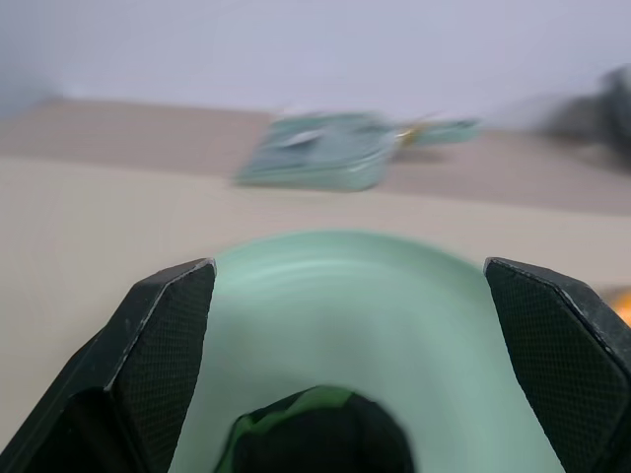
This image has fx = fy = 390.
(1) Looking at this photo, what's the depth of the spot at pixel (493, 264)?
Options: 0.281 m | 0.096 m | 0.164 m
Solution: 0.096 m
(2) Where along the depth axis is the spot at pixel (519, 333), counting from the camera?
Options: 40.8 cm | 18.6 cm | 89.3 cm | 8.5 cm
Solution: 8.5 cm
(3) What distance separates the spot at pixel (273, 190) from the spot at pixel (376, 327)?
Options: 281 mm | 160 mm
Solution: 160 mm
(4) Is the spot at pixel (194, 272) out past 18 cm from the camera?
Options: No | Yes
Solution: No
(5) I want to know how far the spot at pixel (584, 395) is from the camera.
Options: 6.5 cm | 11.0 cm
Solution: 6.5 cm
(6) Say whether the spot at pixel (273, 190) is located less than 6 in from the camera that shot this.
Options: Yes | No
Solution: No
